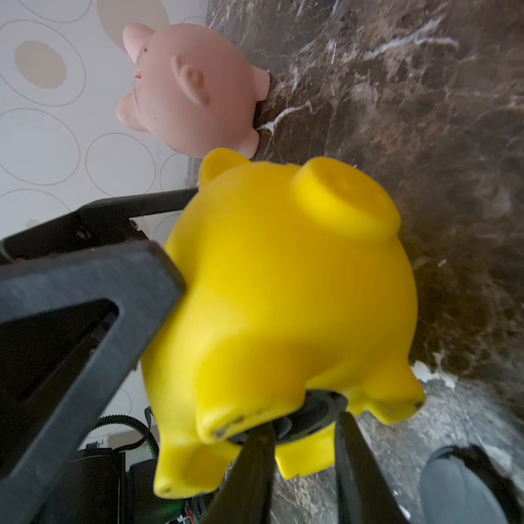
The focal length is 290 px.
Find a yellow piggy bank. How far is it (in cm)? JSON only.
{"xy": [281, 343], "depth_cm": 7.3}
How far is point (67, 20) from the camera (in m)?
0.441
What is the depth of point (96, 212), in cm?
16.1
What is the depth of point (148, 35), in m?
0.247
